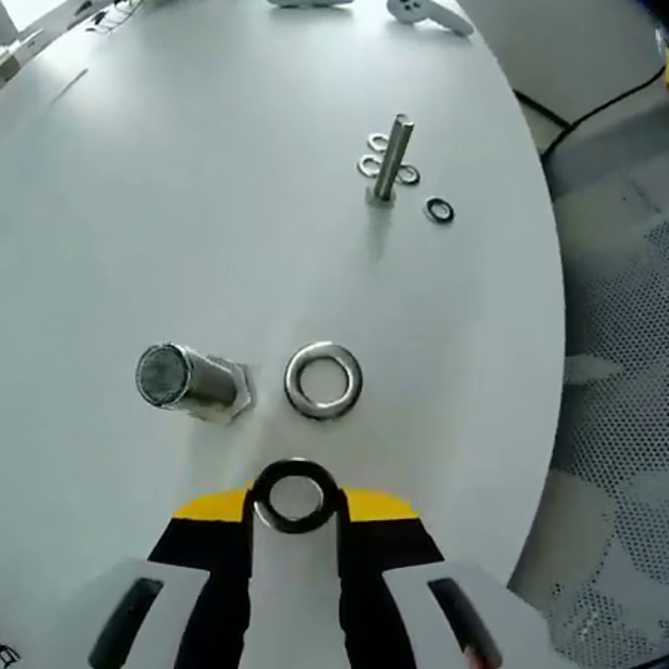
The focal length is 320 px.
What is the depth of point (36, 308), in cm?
17.0
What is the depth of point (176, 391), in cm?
8.1
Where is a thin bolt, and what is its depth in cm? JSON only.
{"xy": [403, 128], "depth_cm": 10.7}
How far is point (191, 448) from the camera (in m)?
0.15
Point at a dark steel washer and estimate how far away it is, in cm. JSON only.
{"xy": [320, 351], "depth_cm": 15.0}
